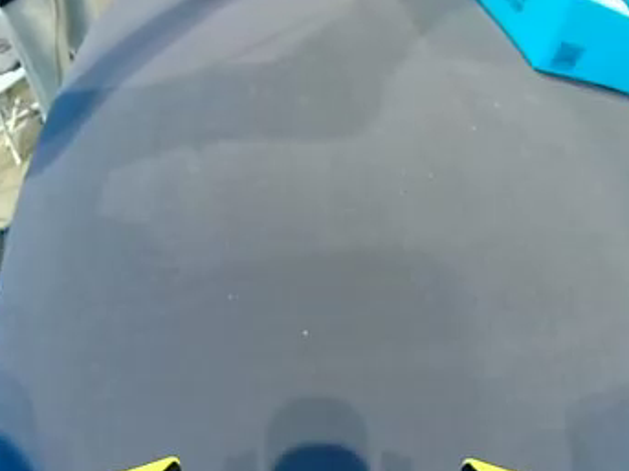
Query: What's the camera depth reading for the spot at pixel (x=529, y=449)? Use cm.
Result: 21.9 cm
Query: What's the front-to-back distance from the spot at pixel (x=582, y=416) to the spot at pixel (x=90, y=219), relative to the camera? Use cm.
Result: 9.7 cm
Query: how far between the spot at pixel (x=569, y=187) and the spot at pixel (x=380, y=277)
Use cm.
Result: 23.4 cm
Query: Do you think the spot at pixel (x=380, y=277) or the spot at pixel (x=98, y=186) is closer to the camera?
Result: the spot at pixel (x=380, y=277)
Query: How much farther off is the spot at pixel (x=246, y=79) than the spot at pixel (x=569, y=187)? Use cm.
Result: 7.2 cm
